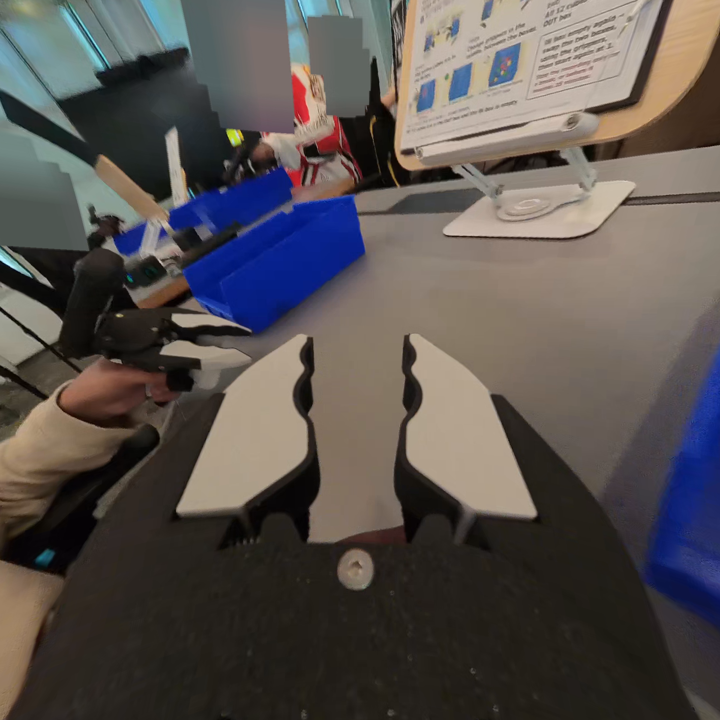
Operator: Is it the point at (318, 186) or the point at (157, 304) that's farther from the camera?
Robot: The point at (318, 186).
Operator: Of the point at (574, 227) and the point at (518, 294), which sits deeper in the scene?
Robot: The point at (574, 227).
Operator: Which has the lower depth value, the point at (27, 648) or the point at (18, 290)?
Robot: The point at (27, 648).
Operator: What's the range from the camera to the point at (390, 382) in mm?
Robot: About 307 mm.
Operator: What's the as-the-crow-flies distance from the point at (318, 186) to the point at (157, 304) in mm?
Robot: About 654 mm.
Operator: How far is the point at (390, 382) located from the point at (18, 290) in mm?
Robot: About 2417 mm.
